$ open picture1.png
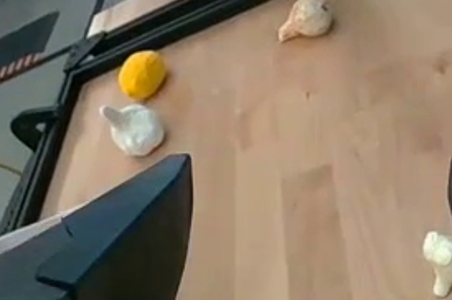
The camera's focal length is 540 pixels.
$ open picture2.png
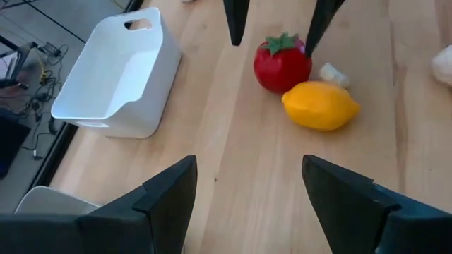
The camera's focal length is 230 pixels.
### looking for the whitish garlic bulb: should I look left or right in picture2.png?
right

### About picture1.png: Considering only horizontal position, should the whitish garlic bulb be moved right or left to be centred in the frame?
right

